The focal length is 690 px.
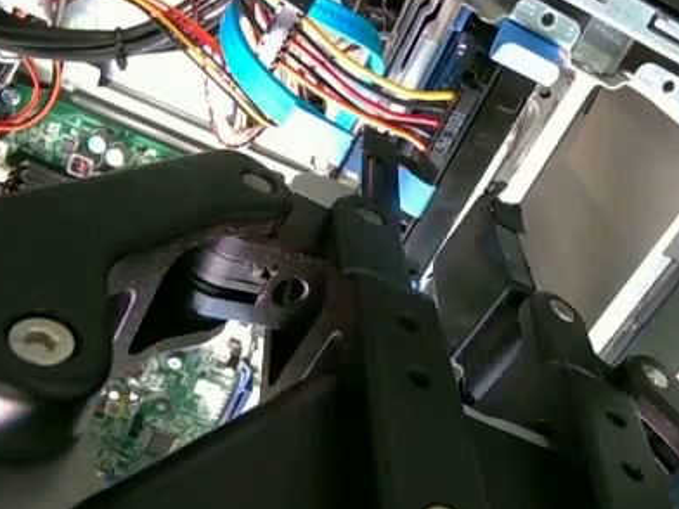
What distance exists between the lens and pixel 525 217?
1.115ft

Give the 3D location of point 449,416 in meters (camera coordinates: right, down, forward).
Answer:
(0.013, 0.019, 0.080)

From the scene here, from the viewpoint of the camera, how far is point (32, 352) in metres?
0.067

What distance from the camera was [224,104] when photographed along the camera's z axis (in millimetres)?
330

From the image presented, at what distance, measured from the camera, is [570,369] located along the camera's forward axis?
0.336 ft

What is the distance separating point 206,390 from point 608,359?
0.274 meters

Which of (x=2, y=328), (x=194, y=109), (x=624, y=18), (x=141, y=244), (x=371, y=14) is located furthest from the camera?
(x=194, y=109)

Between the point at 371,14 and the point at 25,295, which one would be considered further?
the point at 371,14

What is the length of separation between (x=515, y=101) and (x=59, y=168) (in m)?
0.251

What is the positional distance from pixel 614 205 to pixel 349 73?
13.4 centimetres

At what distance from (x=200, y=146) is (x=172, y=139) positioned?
0.045 ft

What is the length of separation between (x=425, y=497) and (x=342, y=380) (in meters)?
0.024

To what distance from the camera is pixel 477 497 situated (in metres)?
0.070

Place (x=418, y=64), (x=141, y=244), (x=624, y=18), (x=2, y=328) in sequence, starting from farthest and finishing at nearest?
(x=418, y=64)
(x=624, y=18)
(x=141, y=244)
(x=2, y=328)

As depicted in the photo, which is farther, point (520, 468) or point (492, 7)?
point (492, 7)

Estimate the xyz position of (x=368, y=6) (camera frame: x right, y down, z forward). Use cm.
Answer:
(1.2, -10.6, 29.1)

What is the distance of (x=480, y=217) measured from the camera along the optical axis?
153 millimetres

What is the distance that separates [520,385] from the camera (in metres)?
0.112

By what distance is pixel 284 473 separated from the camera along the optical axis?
7.2 centimetres

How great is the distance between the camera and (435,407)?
8.0cm

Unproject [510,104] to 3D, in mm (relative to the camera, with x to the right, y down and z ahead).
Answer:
(45, -40, 178)
